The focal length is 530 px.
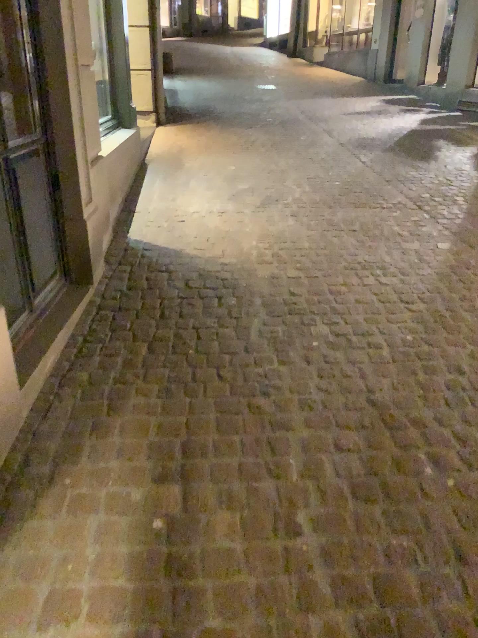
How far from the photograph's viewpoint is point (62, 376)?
2.13 meters

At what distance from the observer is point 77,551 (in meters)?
1.43

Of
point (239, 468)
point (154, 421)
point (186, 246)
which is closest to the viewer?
point (239, 468)

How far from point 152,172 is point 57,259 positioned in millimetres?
2557

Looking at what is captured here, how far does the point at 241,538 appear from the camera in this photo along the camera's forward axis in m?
1.49

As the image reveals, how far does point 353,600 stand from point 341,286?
6.04 ft

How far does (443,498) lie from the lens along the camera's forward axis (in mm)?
1634

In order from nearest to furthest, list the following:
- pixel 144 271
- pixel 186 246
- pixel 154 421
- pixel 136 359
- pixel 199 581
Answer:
pixel 199 581
pixel 154 421
pixel 136 359
pixel 144 271
pixel 186 246

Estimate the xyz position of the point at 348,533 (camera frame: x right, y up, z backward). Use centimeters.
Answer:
(32, -63, -151)

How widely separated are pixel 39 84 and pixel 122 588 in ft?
6.68

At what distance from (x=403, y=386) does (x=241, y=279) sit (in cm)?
117

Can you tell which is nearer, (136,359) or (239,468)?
(239,468)

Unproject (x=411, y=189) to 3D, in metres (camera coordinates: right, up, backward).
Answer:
(1.53, 1.09, -4.68)

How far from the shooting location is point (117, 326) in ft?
8.16

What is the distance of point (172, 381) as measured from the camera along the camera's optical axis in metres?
2.13

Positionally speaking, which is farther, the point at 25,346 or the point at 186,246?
the point at 186,246

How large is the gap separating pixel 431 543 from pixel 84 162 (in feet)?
7.67

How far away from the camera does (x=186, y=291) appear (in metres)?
2.82

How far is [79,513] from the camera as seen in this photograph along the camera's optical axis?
154cm

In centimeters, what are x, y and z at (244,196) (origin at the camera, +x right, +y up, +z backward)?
(5, 95, -434)

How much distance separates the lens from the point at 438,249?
3.48 meters

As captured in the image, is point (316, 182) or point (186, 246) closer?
point (186, 246)

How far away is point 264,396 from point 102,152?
2.22 metres
